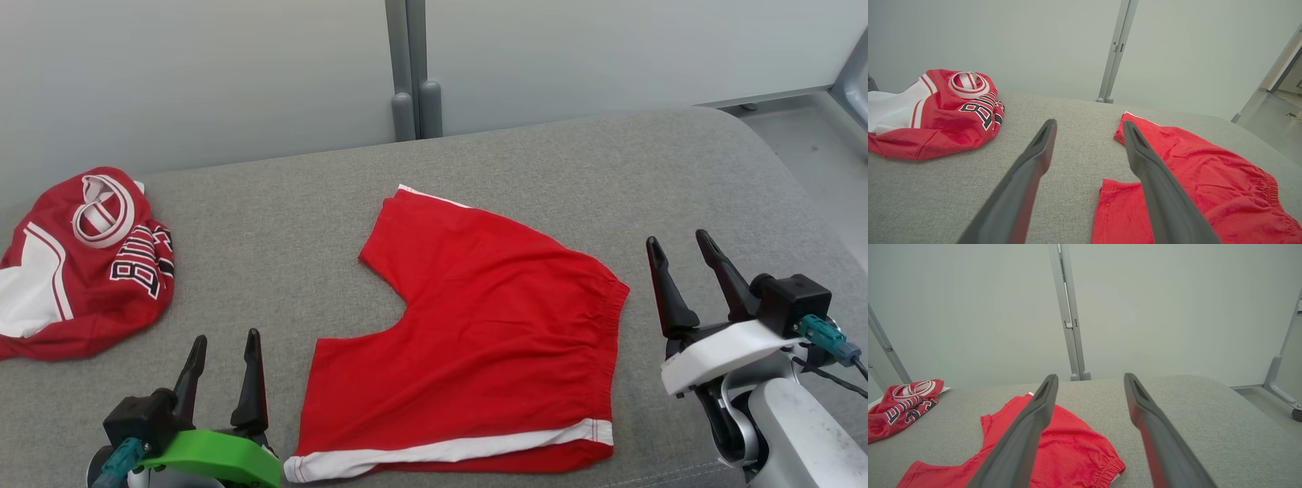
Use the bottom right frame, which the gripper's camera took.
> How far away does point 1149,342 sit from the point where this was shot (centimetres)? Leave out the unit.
73.2
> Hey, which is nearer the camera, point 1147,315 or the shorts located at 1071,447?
shorts located at 1071,447
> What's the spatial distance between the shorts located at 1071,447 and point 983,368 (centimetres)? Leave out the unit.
75.9
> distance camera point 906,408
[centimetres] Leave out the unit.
38.2
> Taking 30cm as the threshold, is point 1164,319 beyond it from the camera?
yes
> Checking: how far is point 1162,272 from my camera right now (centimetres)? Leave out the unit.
62.2
